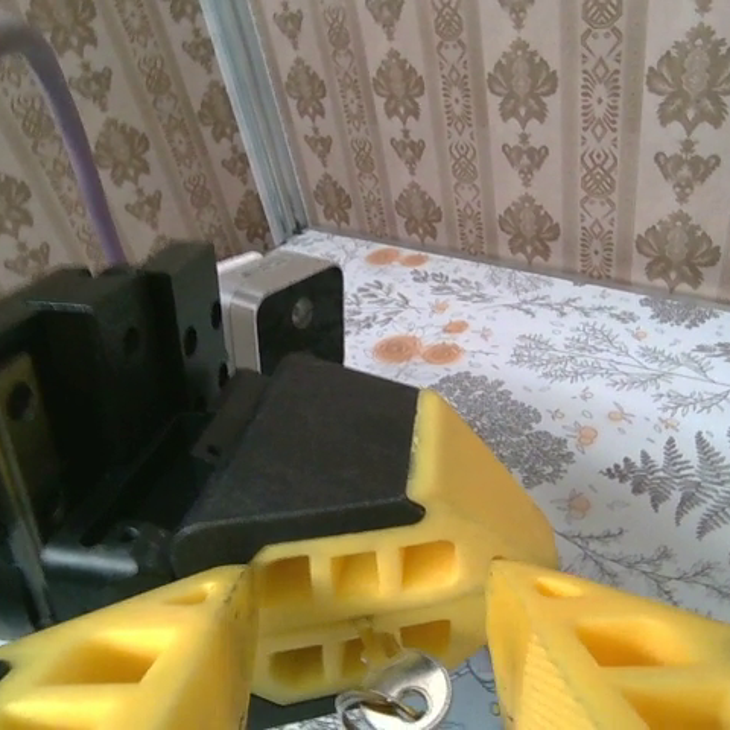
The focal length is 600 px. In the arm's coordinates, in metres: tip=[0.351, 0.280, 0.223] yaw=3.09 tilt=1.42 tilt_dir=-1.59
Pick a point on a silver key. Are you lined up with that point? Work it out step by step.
Silver key: at (399, 703)
Where the gripper would land if lowered straight down: (378, 607)
Offset right in the image ≈ -0.002 m
Offset up in the image ≈ -0.002 m
Image right, in the arm's axes = (cos(yaw), sin(yaw)) = (cos(3.09), sin(3.09)) = (-0.999, 0.052)
Image up, in the arm's axes = (-sin(yaw), cos(yaw)) = (-0.052, -0.999)
Move = offset right × image right + offset up × image up = -0.002 × (-0.999, 0.052) + (-0.002) × (-0.052, -0.999) = (0.002, 0.002) m
Target = tip + move = (0.351, 0.280) + (0.002, 0.002) = (0.353, 0.282) m
Distance to move = √(0.002² + 0.002²) = 0.003 m
Lined up (within 0.02 m)? 0.003 < 0.02, so yes
